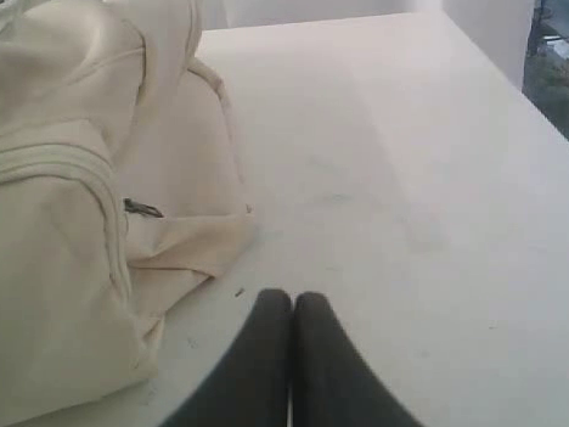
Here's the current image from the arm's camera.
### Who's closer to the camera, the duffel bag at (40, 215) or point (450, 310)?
For the duffel bag at (40, 215) versus point (450, 310), closer to the camera is the duffel bag at (40, 215).

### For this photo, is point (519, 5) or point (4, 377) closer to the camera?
When point (519, 5) and point (4, 377) are compared by distance to the camera, the closer is point (4, 377).

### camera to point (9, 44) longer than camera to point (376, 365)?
No.

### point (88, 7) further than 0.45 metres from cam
No.

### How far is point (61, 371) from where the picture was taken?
Point (61, 371) lies at roughly 0.253 metres from the camera.

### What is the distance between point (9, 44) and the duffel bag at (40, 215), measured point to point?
The real-world distance between point (9, 44) and the duffel bag at (40, 215) is approximately 0.071 metres.

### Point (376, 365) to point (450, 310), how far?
The 3D distance between point (376, 365) and point (450, 310) comes to 0.054 metres.

